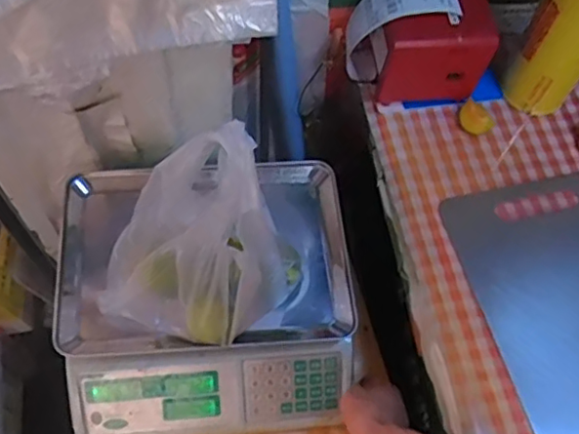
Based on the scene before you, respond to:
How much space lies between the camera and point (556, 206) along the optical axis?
0.765 meters

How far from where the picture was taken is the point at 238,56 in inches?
33.54

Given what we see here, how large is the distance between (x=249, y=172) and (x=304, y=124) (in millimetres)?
536

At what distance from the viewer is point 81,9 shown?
466 mm

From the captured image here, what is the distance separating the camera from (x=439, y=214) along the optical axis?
0.735 meters

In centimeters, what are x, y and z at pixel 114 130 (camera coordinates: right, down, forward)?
(-22.1, -11.0, 76.7)

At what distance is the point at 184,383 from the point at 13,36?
41.9 centimetres

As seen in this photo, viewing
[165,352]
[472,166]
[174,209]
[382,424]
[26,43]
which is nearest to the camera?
[26,43]

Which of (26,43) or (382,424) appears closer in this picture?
(26,43)

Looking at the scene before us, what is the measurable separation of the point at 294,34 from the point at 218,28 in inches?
12.64

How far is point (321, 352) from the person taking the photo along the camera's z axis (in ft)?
2.331

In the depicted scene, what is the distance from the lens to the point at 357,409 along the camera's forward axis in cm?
65.7

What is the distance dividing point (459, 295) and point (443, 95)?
270 millimetres

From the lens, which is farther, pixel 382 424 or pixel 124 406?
pixel 124 406

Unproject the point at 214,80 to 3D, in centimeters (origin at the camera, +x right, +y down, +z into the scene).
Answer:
(-8.9, -16.2, 72.7)

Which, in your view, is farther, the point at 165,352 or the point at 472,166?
the point at 472,166

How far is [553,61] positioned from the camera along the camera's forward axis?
0.764 metres

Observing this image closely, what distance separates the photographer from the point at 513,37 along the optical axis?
2.911ft

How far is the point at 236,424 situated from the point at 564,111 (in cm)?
58.7

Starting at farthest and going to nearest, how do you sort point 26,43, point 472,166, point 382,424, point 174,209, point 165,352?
point 472,166 > point 165,352 > point 382,424 > point 174,209 > point 26,43

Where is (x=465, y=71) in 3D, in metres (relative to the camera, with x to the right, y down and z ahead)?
(0.216, -0.179, 0.771)

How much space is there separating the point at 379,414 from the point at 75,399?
343mm

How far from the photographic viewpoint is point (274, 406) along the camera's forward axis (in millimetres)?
722
